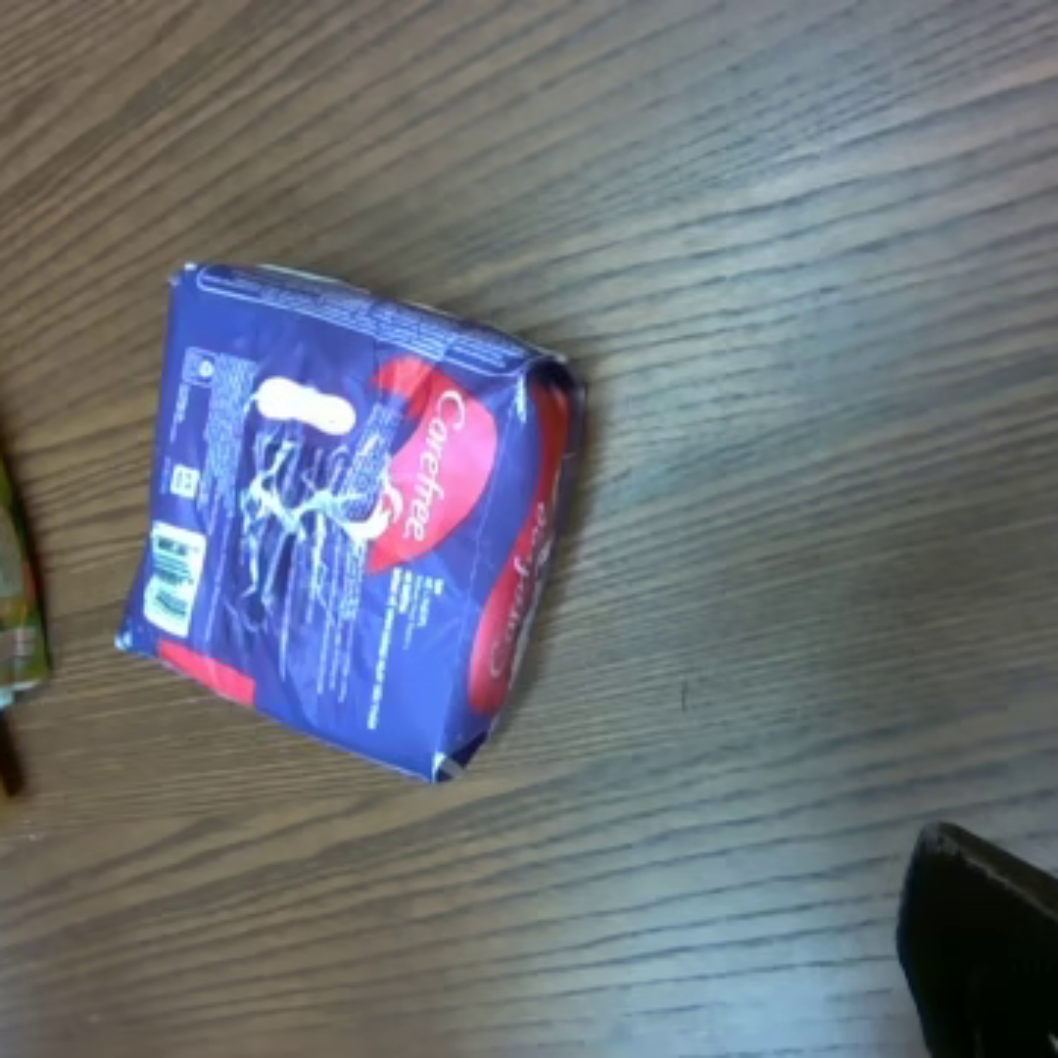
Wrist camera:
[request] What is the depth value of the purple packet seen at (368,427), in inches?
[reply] 10.2 in
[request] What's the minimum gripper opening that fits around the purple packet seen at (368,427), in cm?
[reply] 12.2 cm
